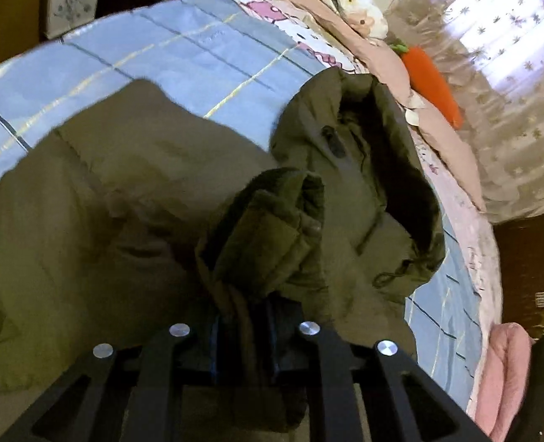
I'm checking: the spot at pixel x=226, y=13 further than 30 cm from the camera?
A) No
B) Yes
B
